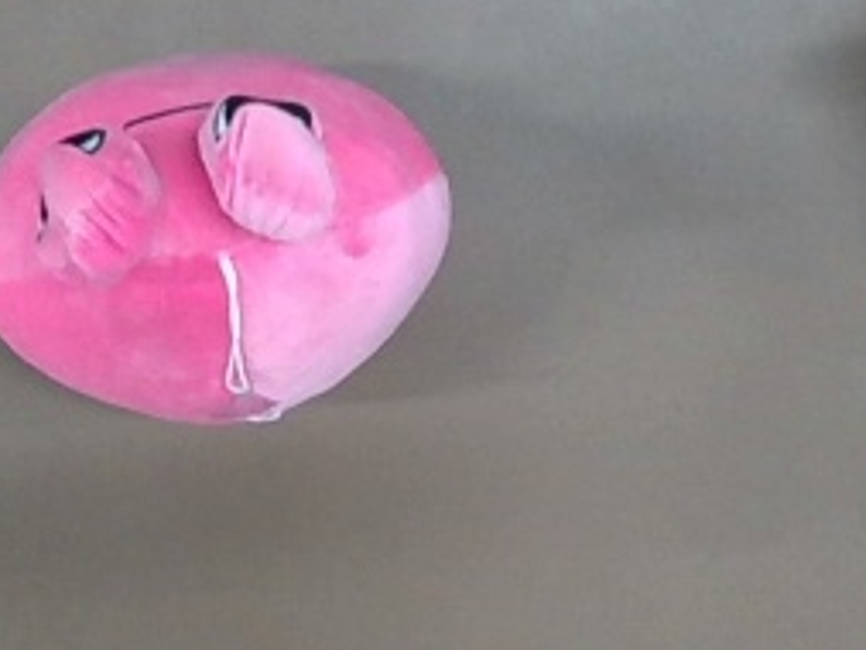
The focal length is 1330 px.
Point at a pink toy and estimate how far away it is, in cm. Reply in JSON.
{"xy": [224, 230], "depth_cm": 45.3}
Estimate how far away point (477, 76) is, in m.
0.610
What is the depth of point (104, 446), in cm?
61.9
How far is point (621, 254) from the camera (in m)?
0.619
